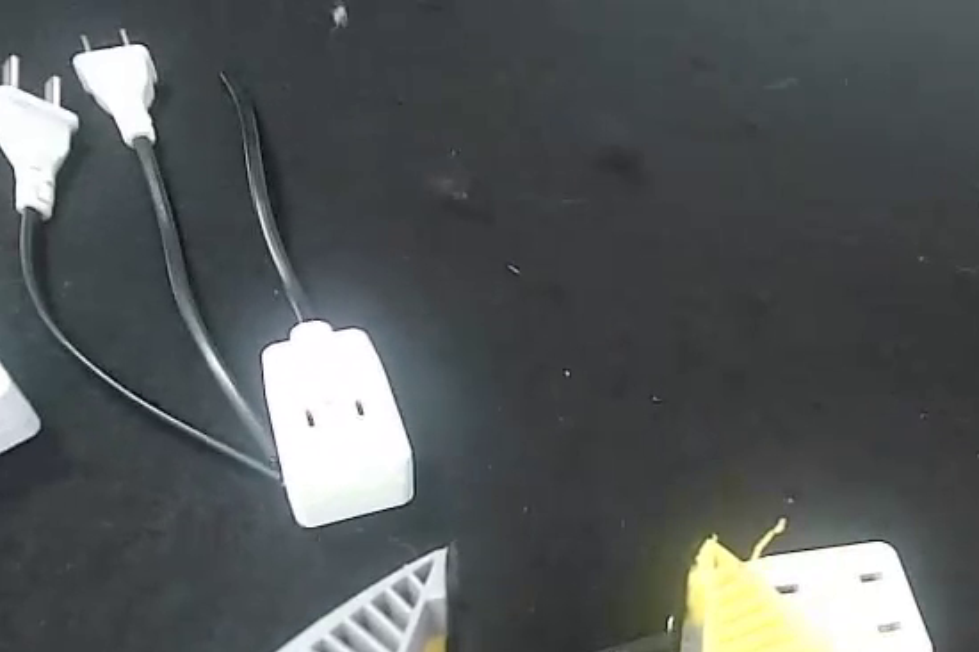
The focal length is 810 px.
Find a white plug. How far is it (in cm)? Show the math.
Pixel: (344, 449)
Edges: (311, 320), (359, 514)
Size in pixels = √((359 − 311)² + (514 − 320)²) = 200 px
True size ≈ 5.0 cm
Depth = focal length × true size / size in pixels = 810 × 5.0 / 200 = 20.2 cm
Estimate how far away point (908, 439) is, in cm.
23.8
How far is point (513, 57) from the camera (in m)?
0.301
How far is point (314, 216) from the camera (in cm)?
25.0
